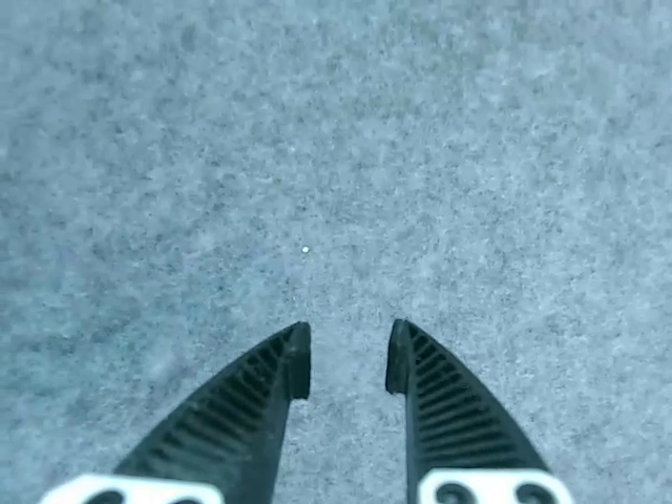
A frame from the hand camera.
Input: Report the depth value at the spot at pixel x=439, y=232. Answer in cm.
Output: Approximately 17.2 centimeters
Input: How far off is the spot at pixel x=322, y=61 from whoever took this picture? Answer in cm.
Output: Approximately 16.1 centimeters
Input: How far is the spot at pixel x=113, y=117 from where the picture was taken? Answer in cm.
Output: Approximately 15.1 centimeters
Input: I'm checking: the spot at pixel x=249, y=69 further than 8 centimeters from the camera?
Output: Yep
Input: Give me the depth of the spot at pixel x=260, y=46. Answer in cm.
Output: Approximately 15.7 centimeters
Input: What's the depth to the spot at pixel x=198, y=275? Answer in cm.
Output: Approximately 15.9 centimeters
